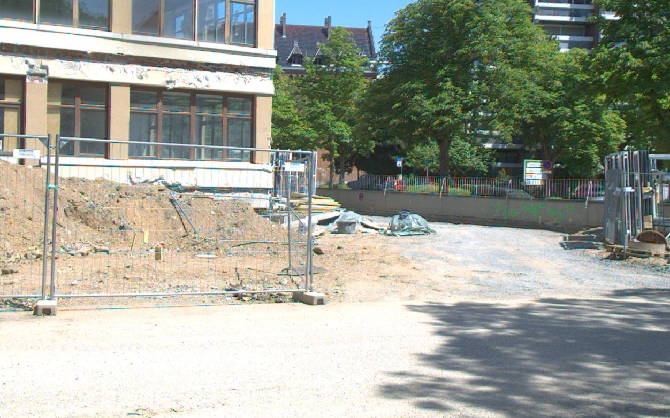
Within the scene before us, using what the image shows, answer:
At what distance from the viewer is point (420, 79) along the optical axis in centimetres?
4745

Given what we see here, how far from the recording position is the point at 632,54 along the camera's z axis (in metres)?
32.7

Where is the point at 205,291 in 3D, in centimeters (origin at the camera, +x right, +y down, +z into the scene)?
(-186, 113, 1244)

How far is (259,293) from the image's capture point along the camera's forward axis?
12.4 m

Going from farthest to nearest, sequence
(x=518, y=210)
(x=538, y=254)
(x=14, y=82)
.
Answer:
(x=518, y=210), (x=14, y=82), (x=538, y=254)

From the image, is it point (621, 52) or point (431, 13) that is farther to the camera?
point (431, 13)

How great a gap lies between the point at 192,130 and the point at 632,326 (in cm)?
2370

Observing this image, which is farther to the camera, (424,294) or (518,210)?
(518,210)

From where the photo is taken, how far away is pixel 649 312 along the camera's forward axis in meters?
11.7

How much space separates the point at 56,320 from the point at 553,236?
69.3ft

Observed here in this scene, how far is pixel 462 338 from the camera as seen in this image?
367 inches

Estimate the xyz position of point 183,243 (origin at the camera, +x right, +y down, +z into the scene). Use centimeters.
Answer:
(-337, 73, 1911)

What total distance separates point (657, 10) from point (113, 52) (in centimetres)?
2052

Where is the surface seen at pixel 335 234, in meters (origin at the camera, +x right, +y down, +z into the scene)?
(0.01, 0.73, 25.36)

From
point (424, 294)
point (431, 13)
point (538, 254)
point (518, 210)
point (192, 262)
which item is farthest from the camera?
point (431, 13)

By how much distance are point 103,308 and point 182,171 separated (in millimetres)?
21311

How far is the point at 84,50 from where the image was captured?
29227 millimetres

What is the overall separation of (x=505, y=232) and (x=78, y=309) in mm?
20764

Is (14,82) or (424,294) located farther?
(14,82)

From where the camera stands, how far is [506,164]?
79.8m

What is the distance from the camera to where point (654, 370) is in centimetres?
779

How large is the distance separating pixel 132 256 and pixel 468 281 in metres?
6.40

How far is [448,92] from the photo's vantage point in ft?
136
